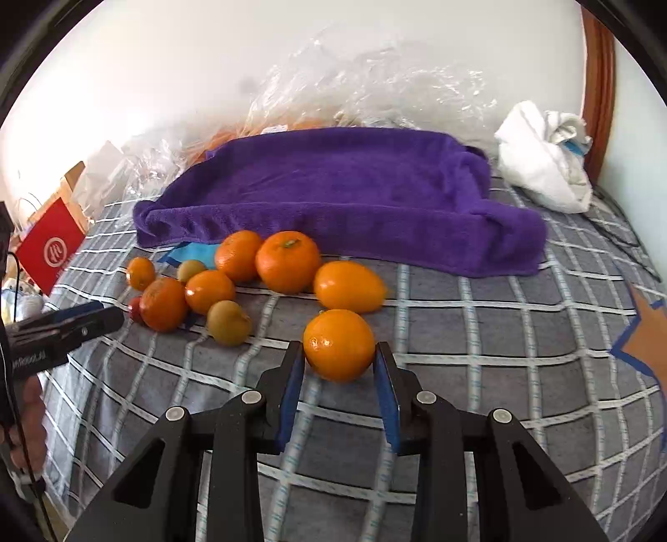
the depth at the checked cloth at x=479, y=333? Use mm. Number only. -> 135
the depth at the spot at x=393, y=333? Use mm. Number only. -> 144
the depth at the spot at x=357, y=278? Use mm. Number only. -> 146
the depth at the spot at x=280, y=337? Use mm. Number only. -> 151
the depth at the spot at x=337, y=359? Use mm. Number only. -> 104
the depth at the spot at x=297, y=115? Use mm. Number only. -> 365
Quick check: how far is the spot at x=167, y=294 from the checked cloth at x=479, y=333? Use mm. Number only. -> 204
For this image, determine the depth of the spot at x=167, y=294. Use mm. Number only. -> 150
